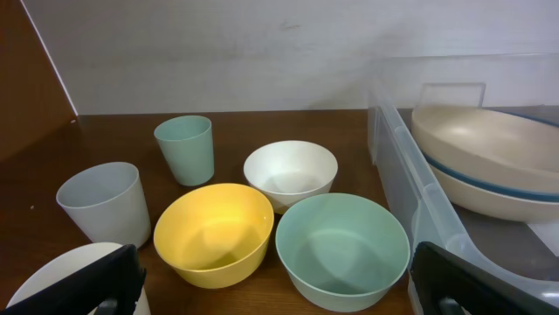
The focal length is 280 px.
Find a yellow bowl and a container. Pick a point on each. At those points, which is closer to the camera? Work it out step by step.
Yellow bowl: at (212, 232), depth ≈ 31.0 cm
Container: at (507, 83), depth ≈ 41.9 cm
Compare the depths: 31.0 < 41.9
Closer: yellow bowl
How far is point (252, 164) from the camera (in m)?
0.379
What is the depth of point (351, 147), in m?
0.483
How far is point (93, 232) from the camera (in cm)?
28.0
